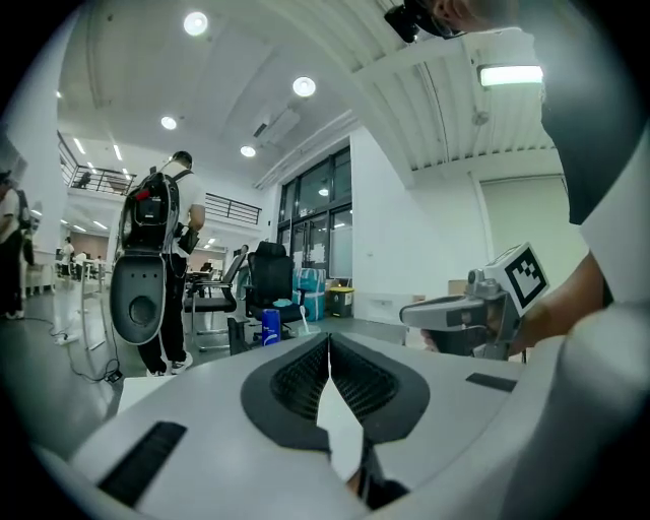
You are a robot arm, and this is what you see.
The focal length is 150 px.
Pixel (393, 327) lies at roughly 2.14 m from the camera.
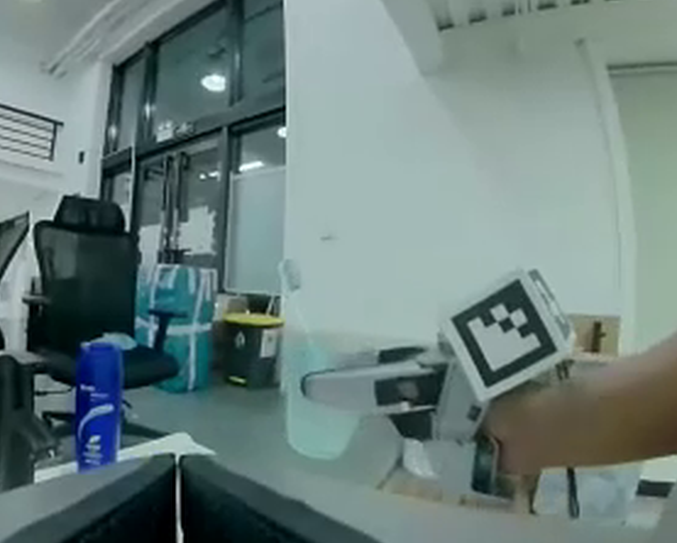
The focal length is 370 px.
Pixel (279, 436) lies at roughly 1.89 m from the camera.
